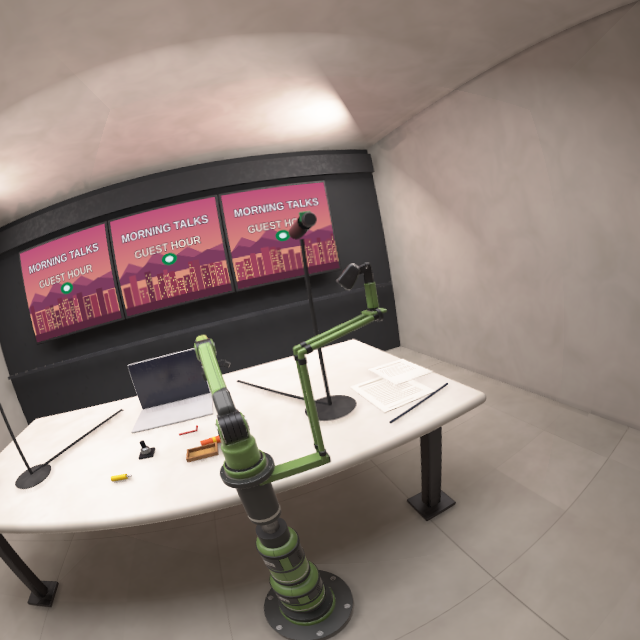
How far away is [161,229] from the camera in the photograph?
303.6 cm

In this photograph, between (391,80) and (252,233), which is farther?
(252,233)

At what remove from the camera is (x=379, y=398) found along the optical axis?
149.2 cm

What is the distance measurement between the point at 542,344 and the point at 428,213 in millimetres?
1904

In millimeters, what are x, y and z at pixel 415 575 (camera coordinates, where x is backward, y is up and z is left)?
(-1092, -1231, -460)

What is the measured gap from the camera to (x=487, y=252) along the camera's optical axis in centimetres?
261.7

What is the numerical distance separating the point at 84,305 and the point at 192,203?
171.2 centimetres

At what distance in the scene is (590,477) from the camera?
1227 mm

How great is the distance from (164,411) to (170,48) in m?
2.261

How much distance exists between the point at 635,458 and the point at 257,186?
458.5cm

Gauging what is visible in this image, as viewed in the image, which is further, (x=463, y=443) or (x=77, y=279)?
(x=77, y=279)

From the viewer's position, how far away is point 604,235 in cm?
146.2

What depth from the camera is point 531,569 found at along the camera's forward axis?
0.878m

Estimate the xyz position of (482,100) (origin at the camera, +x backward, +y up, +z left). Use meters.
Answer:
(-2.025, 1.963, -1.453)

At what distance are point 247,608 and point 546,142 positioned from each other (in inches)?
138.04

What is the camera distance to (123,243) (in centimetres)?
290.5

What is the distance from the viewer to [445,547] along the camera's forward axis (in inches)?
47.67

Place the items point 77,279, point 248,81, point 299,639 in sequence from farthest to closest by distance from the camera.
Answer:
point 77,279 > point 248,81 > point 299,639

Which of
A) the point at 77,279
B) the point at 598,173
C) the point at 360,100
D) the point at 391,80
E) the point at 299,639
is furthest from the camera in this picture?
the point at 77,279

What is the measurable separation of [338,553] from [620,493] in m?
1.704

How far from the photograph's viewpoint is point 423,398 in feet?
4.596

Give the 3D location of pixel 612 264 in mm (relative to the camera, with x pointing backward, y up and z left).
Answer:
(-1455, 386, -2033)

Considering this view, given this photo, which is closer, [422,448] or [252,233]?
[422,448]
